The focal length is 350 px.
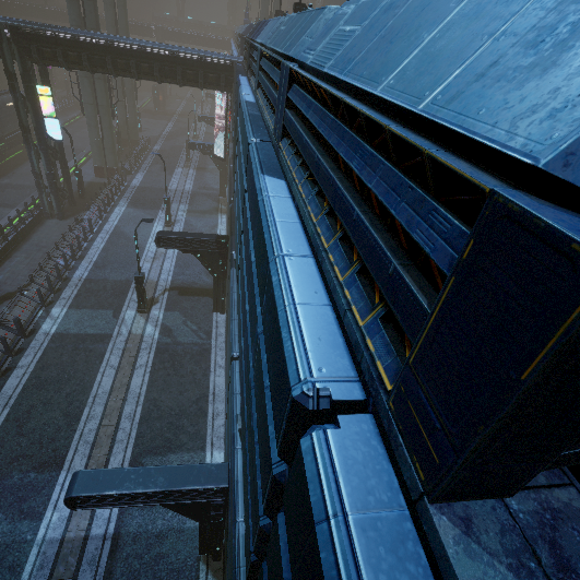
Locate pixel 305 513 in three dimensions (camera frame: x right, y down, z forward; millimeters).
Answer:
(75, 1115, 1731)

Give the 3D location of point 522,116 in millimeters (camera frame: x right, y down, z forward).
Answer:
(858, -640, 1309)

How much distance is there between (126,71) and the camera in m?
21.7

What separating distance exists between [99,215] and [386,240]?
29948mm

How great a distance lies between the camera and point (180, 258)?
81.3 feet

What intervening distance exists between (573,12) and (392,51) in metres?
1.38

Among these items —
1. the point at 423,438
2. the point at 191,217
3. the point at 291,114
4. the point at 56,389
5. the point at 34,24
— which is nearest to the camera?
the point at 423,438

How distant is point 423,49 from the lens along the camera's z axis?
223 cm

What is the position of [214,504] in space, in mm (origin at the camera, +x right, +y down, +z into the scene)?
(-1854, 5260, 8507)

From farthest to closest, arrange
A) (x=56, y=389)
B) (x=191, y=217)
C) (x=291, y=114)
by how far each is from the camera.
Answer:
1. (x=191, y=217)
2. (x=56, y=389)
3. (x=291, y=114)

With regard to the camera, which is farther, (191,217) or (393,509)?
(191,217)

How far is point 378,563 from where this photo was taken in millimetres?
1413

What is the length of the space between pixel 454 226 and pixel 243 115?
30.1 ft

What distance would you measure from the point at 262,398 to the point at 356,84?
284 centimetres

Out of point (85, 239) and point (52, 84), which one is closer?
point (85, 239)

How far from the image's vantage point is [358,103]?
8.63 feet

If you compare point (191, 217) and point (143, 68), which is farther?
point (191, 217)

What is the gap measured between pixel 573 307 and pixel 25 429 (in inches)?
686

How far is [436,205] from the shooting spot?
1.64 m

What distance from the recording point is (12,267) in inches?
831

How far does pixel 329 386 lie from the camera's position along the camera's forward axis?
212cm

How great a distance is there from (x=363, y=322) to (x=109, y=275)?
2299 centimetres

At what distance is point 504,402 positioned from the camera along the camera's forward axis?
1116 mm
